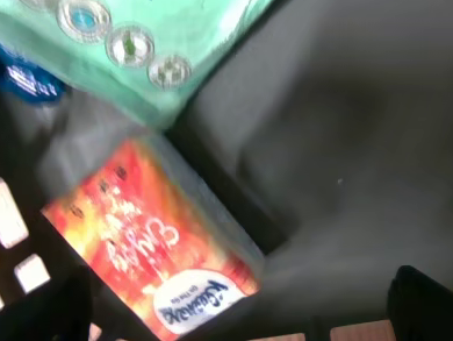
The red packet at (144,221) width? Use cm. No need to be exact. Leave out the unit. 7
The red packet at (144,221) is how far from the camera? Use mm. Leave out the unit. 145
